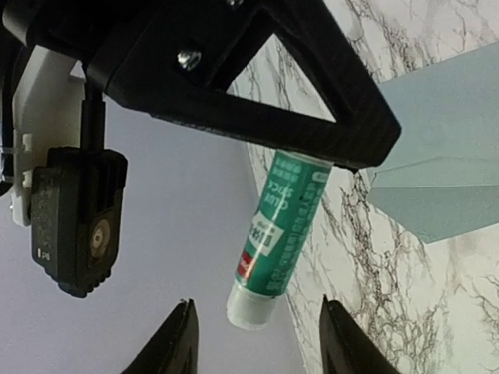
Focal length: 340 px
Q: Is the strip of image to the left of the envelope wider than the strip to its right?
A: Yes.
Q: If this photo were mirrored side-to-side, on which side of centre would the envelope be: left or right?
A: Left.
